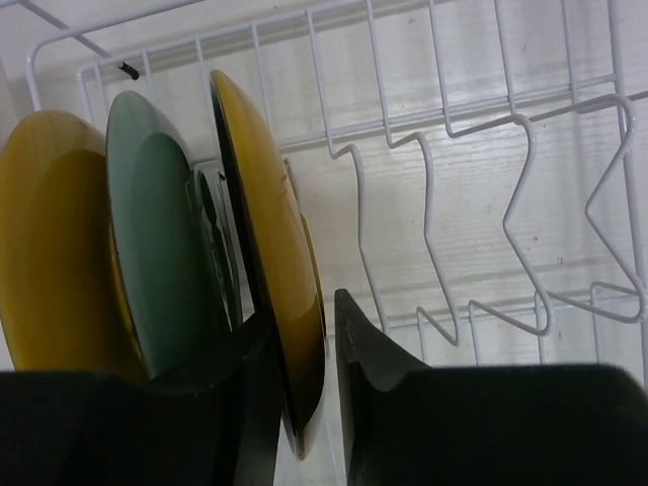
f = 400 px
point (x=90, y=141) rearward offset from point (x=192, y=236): 28mm.
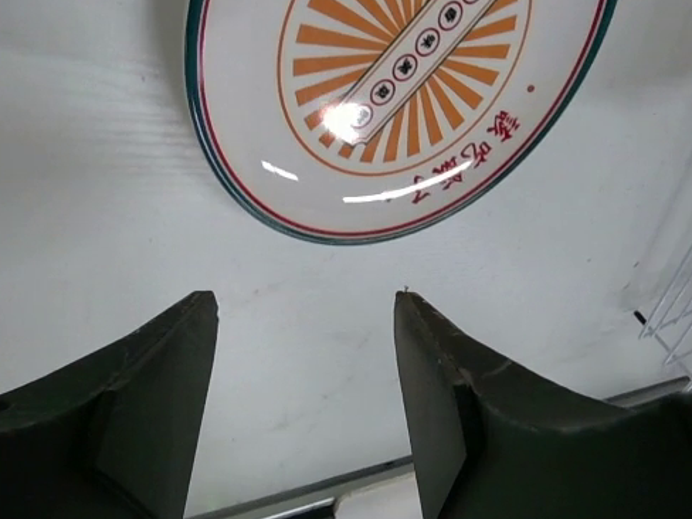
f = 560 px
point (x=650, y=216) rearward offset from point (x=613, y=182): 54mm.
